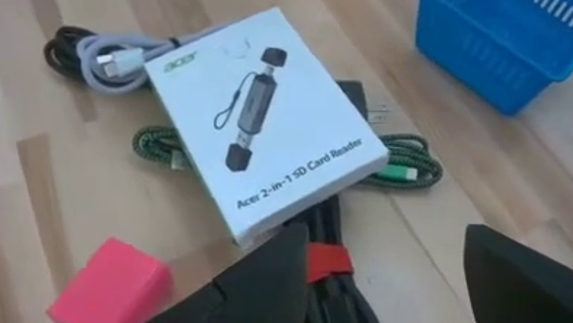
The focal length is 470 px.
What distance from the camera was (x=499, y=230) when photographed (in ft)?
0.88

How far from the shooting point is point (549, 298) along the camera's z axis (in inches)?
2.63

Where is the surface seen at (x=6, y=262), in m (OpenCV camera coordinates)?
(-0.132, 0.048, 0.242)

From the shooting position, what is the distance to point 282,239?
96mm

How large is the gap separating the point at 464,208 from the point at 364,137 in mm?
90

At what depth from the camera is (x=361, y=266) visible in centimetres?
25.1

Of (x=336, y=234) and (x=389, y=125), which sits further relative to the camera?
(x=389, y=125)

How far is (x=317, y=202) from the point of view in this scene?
0.24m

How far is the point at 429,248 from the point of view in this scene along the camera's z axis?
10.21 inches

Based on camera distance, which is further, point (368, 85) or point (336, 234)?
point (368, 85)

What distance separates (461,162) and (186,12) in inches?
8.60

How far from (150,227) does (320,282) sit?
0.314 ft

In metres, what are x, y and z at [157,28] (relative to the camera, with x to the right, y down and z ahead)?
(-0.087, -0.091, 0.336)

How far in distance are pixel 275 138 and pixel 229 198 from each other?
0.123 ft

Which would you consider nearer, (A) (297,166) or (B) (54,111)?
(A) (297,166)

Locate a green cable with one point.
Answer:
(402, 168)

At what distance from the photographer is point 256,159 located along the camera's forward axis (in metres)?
0.23

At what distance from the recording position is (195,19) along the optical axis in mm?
344
